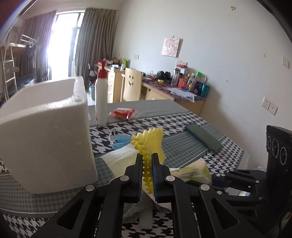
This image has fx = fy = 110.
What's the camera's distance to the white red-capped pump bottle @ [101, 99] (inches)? Its depth is about 11.4 inches.
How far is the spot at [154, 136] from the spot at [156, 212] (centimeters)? Looks like 13.9 centimeters.
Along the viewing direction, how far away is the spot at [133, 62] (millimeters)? Depth: 2076 millimeters.
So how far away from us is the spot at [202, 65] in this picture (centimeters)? Looks like 103.0 centimeters.
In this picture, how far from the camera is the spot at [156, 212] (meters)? I'd say 0.157 meters.
